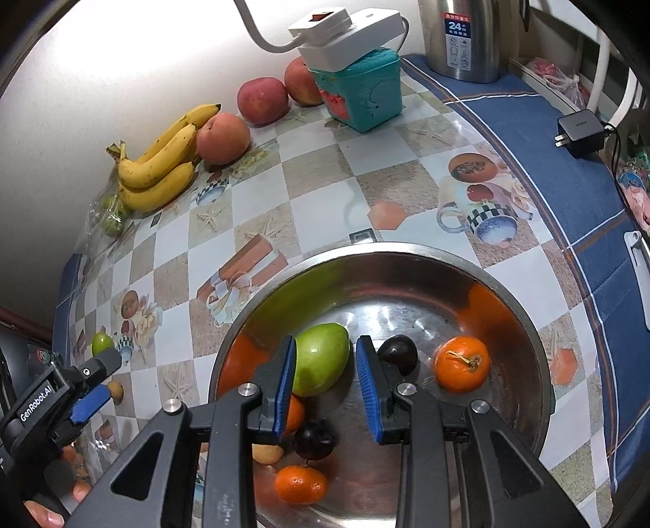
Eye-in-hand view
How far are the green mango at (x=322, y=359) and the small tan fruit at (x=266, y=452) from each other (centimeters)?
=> 8.8 cm
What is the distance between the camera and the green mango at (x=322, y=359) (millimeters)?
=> 147 mm
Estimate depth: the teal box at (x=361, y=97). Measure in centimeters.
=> 19.9 cm
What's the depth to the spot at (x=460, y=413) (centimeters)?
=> 6.6 cm
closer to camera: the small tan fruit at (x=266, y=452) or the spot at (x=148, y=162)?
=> the small tan fruit at (x=266, y=452)
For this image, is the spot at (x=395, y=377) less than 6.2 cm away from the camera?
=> no
